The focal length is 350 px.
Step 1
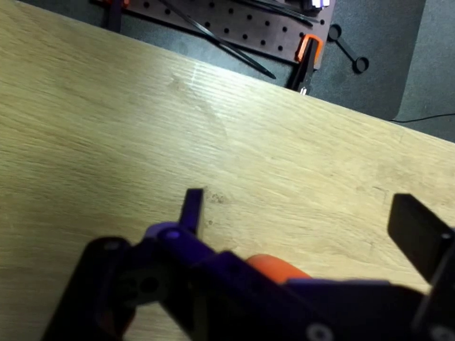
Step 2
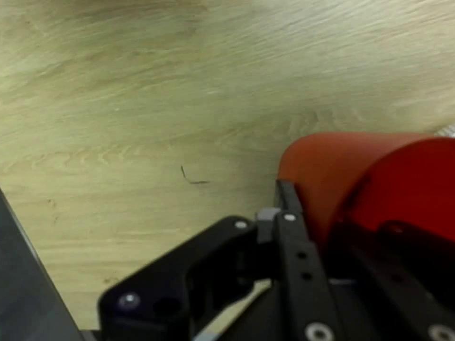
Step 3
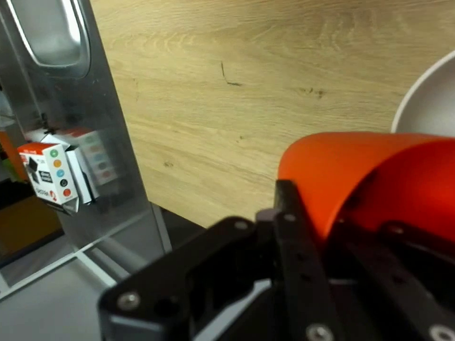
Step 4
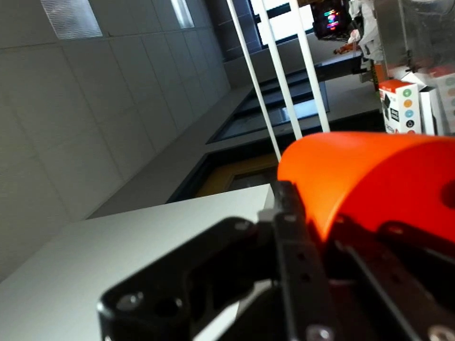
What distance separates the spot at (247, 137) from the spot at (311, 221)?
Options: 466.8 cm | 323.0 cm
323.0 cm
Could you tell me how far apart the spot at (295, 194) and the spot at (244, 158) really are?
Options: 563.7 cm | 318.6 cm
318.6 cm
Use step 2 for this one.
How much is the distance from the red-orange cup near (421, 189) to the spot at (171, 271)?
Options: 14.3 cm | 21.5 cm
14.3 cm
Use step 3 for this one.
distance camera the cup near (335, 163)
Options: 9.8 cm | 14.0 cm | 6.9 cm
14.0 cm
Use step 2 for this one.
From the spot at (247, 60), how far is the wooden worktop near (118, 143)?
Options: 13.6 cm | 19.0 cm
19.0 cm
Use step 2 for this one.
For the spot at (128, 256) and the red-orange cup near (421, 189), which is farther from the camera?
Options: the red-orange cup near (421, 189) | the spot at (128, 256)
the spot at (128, 256)
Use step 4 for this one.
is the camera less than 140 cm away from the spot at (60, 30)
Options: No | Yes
No
